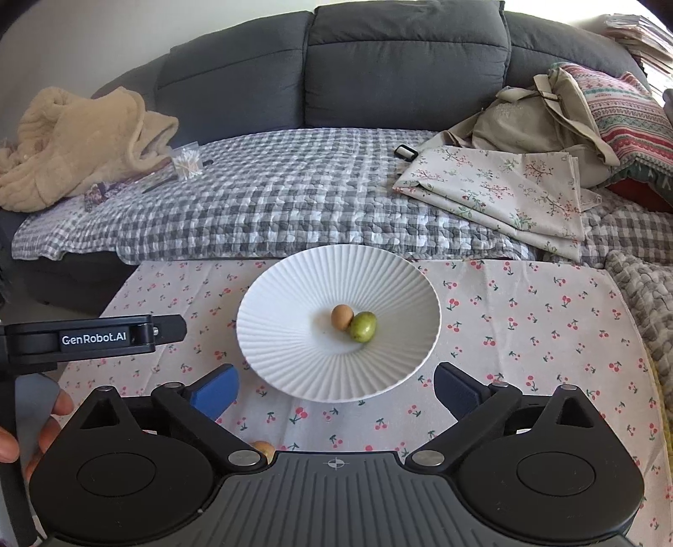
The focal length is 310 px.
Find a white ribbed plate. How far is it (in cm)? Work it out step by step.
Position in the image: (288, 338)
Endpoints: (237, 336), (439, 309)
Apparent size = √((439 - 237)² + (336 - 309)²) = 204 px
Actual size ≈ 21.2 cm
Distance = focal length · actual size / apparent size = 310 · 21.2 / 204 = 32.2 cm
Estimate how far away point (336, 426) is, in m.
0.278
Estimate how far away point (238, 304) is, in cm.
41.4
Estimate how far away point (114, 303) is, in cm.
45.4
